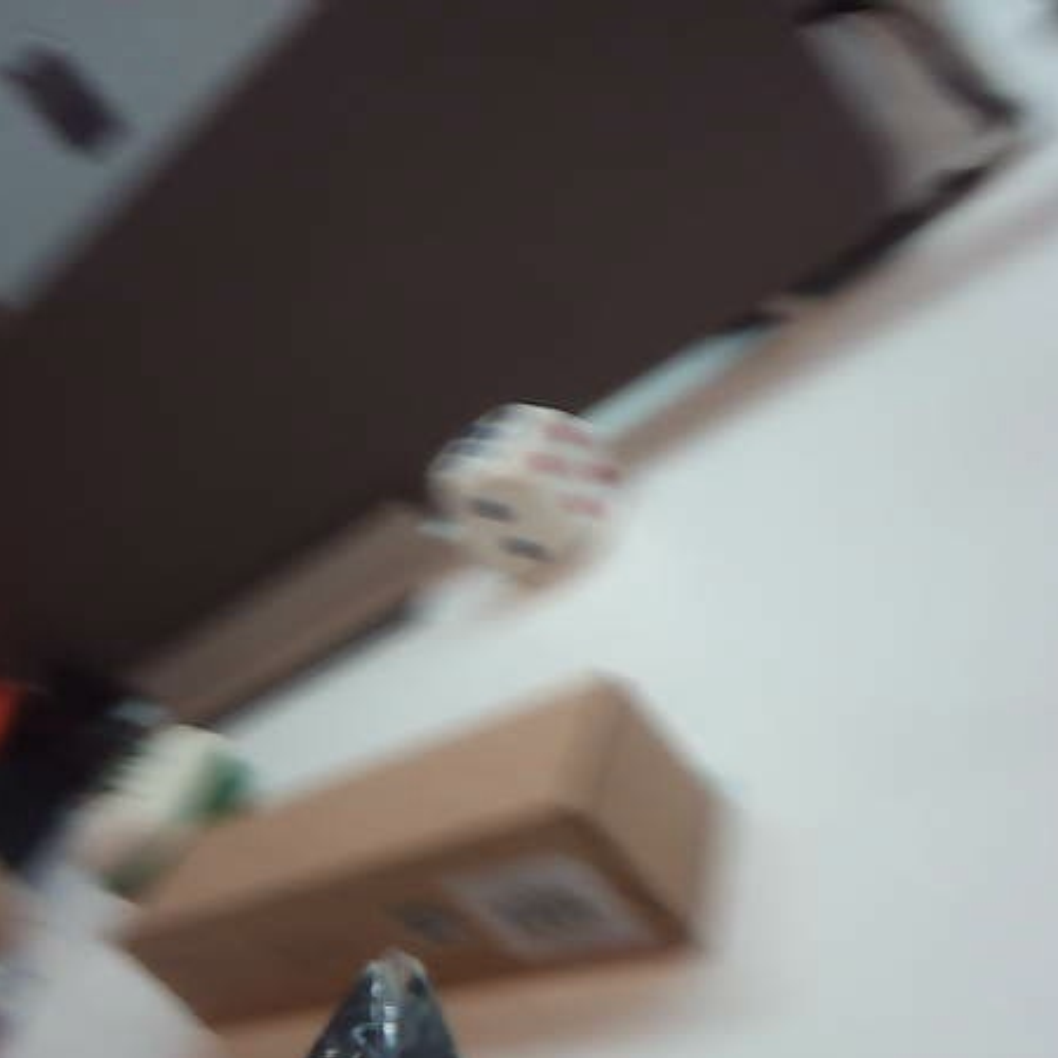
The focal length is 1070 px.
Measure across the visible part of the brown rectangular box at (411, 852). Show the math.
Actual span ~ 8.5 cm
Endpoints: (378, 768), (461, 980)
Span in pixels = sqrt((461 - 378)**2 + (980 - 768)**2) = 228 px
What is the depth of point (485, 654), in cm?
63.7
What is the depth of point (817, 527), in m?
0.502
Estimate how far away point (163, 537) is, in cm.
93.2
